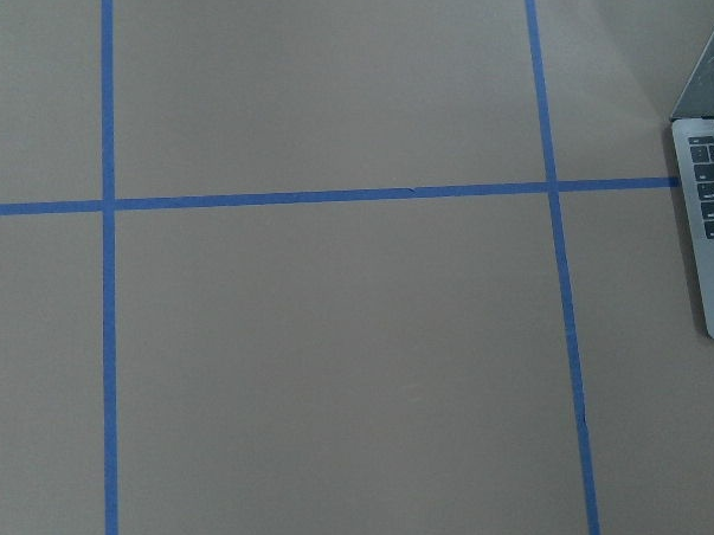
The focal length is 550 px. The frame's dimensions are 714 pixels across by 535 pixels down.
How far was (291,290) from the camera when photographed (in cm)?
48.5

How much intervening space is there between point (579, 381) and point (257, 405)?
0.944 ft

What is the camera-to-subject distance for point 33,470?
1.453ft

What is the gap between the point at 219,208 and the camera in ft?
1.606

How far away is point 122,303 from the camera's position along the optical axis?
0.469 meters

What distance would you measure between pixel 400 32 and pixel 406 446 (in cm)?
38.5

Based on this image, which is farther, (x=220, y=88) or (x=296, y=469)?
(x=220, y=88)

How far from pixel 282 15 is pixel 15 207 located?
29.6 cm

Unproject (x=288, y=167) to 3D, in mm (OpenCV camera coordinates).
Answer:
(-63, -91, 501)

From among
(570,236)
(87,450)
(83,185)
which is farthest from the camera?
(570,236)

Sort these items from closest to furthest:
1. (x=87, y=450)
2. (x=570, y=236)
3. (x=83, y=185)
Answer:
(x=87, y=450) < (x=83, y=185) < (x=570, y=236)

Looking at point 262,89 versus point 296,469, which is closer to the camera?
point 296,469

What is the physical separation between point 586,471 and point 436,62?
1.315 feet

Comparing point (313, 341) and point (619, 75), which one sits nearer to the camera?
point (313, 341)

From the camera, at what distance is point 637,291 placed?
1.688ft

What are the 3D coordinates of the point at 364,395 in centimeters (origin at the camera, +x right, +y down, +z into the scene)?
(0.6, 11.2, 47.7)

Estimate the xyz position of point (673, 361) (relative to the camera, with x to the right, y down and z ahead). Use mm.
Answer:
(291, 87, 508)

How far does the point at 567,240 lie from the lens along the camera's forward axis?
0.516 meters

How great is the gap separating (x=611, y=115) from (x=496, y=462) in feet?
1.140

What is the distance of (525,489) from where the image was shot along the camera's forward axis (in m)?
0.478

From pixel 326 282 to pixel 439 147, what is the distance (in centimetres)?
16.6

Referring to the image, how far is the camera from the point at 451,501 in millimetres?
471

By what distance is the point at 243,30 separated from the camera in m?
0.516
